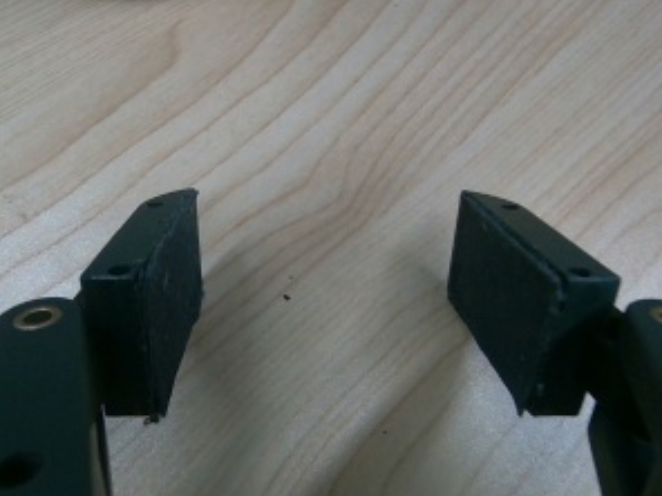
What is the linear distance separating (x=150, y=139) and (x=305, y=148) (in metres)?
0.040

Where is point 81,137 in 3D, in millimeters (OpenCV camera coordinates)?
(-65, -29, 121)

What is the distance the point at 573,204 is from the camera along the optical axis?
0.409 ft

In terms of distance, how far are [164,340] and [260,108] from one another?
0.078 metres

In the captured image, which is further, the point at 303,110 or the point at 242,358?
the point at 303,110

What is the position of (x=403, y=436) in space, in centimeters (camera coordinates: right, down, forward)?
(1.4, 3.7, 9.7)

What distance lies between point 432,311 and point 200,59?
3.72 inches

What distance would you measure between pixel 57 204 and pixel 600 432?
117mm

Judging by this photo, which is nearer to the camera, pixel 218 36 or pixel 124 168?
pixel 124 168

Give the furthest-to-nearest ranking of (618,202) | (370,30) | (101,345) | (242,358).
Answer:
1. (370,30)
2. (618,202)
3. (242,358)
4. (101,345)

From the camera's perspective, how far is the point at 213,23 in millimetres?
142

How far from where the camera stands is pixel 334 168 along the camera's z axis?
0.123 m

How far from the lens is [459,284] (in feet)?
0.324

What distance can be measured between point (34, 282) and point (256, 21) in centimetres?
9.7

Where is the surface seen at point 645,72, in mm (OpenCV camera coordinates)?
(91, -51, 147)

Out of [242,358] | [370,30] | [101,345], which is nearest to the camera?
[101,345]

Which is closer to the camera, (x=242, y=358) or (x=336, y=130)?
(x=242, y=358)

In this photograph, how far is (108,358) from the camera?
0.215 feet

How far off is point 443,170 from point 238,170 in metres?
0.052

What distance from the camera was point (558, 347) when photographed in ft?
0.229

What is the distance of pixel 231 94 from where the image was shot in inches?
5.16

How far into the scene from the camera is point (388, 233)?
116 millimetres

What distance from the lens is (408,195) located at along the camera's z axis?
12.2cm
